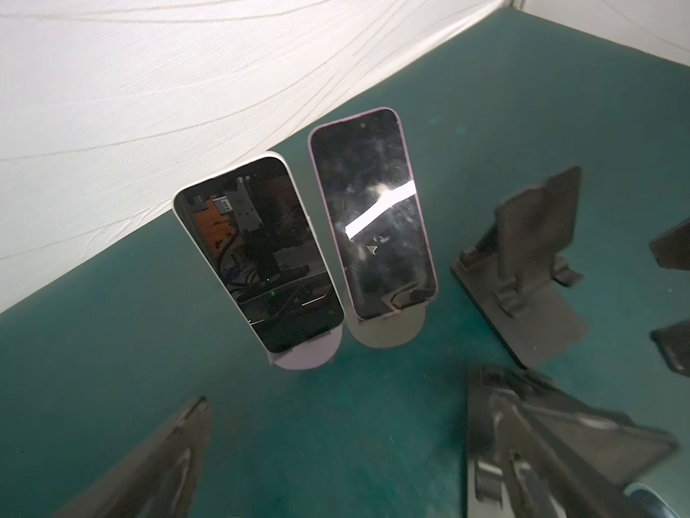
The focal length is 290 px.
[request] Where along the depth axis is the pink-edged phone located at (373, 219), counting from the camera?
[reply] 22.3cm
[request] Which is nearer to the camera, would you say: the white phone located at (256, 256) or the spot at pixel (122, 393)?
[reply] The white phone located at (256, 256)
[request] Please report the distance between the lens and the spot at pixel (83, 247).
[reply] 40.2cm
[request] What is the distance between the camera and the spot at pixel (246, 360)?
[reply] 30.3cm
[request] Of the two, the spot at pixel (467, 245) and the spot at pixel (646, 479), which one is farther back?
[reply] The spot at pixel (467, 245)
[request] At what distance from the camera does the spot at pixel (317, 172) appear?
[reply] 21.6cm
